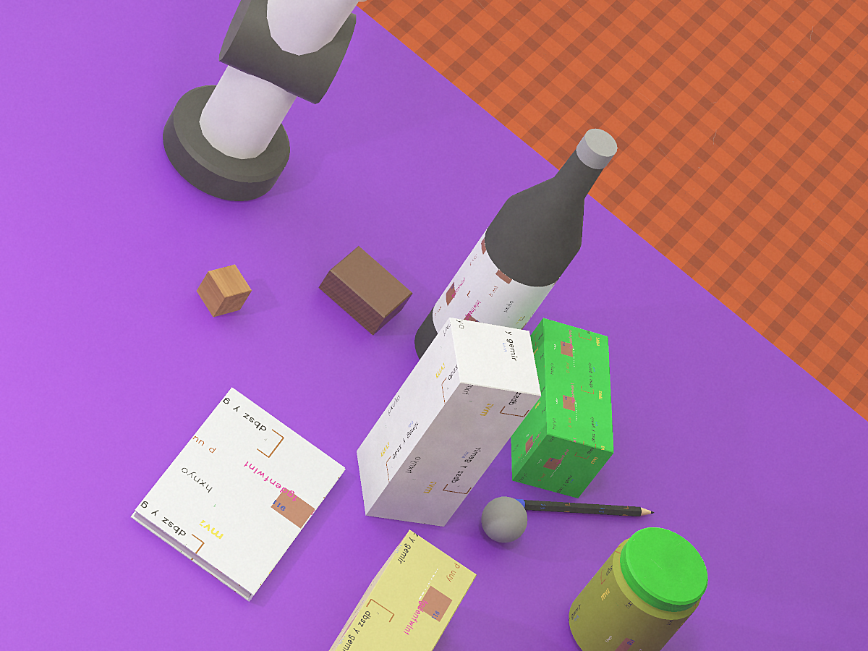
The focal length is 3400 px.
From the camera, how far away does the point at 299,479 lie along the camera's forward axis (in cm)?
287.5

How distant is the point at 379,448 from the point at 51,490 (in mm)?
292

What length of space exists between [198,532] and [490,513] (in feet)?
0.891

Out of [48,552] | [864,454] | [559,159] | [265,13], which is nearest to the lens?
[48,552]

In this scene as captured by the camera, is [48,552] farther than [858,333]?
No

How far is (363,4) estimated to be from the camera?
4487 millimetres

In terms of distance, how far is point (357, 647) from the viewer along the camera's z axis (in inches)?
106.39

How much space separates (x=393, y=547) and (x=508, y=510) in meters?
0.106

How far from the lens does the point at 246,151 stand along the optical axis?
3.034 metres

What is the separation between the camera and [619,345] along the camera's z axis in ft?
10.339

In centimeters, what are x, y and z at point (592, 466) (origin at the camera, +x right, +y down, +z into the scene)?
(13.8, 12.4, 297.6)

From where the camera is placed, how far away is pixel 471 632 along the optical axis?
286.6 centimetres

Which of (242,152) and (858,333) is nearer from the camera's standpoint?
(242,152)

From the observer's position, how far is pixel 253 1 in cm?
292.3

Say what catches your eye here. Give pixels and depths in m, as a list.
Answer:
- book [239, 494]: 2.837 m
- jar [639, 594]: 2.833 m

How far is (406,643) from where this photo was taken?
272.6 cm

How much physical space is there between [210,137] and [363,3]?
1481mm

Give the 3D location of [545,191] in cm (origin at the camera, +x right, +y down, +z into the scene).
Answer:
(9.4, -11.4, 288.7)
